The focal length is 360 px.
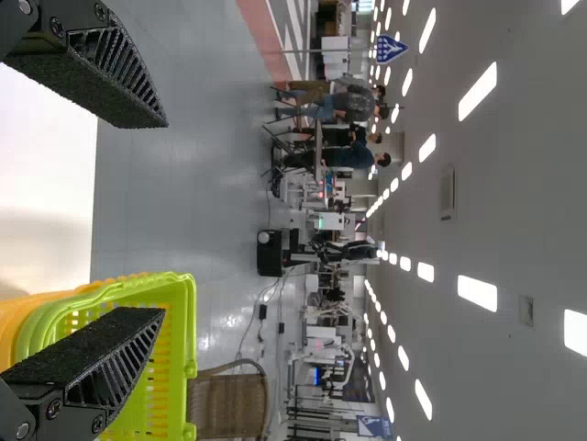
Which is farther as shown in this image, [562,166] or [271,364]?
[271,364]

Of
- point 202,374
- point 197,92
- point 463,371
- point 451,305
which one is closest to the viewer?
point 202,374

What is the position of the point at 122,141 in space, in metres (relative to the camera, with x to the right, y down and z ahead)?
(-0.859, -0.383, 1.807)

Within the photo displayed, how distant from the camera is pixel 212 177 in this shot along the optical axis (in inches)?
118.94

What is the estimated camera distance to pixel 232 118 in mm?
3513

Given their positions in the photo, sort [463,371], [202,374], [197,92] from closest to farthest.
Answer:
1. [202,374]
2. [197,92]
3. [463,371]

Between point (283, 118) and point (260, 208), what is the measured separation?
138.6 cm

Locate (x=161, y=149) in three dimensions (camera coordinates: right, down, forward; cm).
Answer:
(-79.9, -41.3, 219.4)

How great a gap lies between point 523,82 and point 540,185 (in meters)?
1.04

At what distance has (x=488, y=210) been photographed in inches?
159.64

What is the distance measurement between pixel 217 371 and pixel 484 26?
15.679ft

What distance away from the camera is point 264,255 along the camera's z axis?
14.780 ft

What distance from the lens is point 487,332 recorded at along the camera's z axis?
13.022ft

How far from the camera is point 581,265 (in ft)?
8.10

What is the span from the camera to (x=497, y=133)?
385.3cm

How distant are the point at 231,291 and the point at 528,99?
3.29m

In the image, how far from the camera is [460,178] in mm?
4989

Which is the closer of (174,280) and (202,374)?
(174,280)

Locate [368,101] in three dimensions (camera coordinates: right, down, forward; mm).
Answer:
(1048, -1603, 4996)

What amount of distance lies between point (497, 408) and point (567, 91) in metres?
3.08

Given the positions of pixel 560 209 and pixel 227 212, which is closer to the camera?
pixel 560 209

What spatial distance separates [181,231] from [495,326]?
3351 millimetres

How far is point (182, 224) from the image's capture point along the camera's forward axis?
2474 mm
